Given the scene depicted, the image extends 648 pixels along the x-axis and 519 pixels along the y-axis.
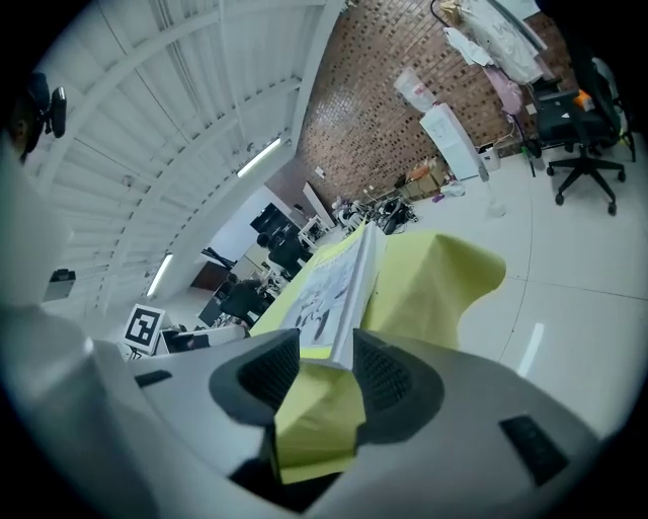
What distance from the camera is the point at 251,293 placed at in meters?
2.308

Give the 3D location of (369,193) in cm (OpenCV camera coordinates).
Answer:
(109.8, -158.0, 352.0)

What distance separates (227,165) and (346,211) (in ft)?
10.593

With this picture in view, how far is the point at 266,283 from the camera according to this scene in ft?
8.694

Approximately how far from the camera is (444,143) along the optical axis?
1.289 m

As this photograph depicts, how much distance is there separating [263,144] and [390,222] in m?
3.871

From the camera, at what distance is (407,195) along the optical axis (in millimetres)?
2097

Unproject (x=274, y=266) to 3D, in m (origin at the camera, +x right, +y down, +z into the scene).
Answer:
(-0.753, 0.128, 2.289)

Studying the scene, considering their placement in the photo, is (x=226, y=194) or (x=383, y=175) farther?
(x=226, y=194)

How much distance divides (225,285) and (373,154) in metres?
3.461

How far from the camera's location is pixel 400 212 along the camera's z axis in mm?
2160

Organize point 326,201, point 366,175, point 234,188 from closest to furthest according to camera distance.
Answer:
point 366,175 → point 234,188 → point 326,201

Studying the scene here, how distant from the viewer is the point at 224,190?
11.753 ft

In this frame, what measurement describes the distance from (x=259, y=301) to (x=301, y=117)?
420.6 cm

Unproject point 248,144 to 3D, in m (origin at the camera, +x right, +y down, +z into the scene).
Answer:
(-1.799, -2.700, 2.963)

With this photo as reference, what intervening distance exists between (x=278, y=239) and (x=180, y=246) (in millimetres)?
3512

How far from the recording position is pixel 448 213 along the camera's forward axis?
4.631 ft

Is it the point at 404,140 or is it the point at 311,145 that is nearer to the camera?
the point at 404,140

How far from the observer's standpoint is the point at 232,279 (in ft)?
7.416

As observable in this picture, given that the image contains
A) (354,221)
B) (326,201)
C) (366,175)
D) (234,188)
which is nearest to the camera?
(354,221)

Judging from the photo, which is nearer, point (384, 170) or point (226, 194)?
point (384, 170)

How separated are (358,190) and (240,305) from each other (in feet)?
12.004

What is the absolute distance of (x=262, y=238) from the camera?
221.6 cm
